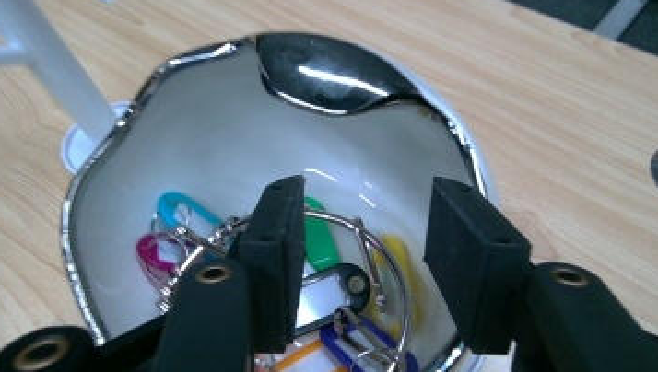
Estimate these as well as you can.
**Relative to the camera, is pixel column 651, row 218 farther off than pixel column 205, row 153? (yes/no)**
Yes

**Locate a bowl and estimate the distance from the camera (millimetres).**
column 223, row 131, 159 mm

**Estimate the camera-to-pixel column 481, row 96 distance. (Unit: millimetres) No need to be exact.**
254 mm, roughly.

